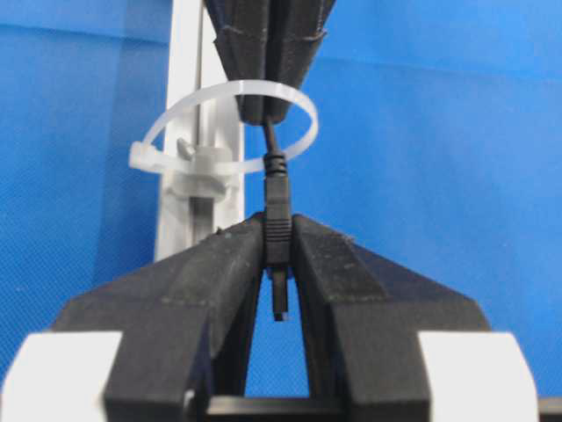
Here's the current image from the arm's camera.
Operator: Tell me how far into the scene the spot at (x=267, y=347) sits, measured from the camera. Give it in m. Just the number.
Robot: 0.201
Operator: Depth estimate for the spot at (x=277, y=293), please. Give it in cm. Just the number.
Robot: 14.9
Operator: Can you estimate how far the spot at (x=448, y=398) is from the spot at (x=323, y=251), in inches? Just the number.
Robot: 2.0
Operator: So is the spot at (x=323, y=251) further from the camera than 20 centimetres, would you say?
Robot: No.
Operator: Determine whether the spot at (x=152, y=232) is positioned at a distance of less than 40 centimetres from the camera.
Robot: Yes.
